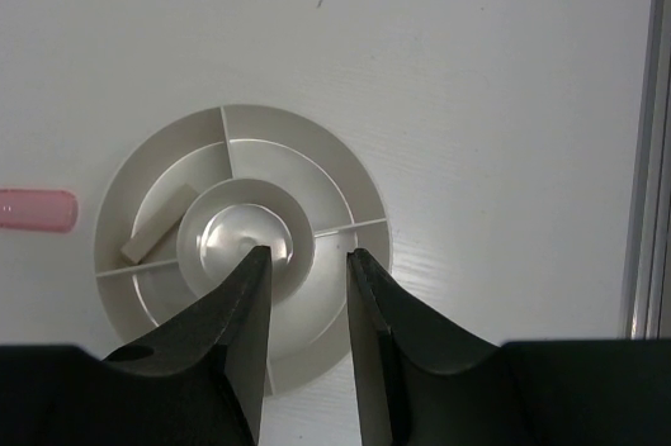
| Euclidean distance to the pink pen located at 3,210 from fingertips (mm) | 256 |
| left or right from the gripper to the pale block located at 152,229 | left |
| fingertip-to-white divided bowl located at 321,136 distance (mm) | 128 |
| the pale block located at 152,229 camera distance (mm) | 255 |
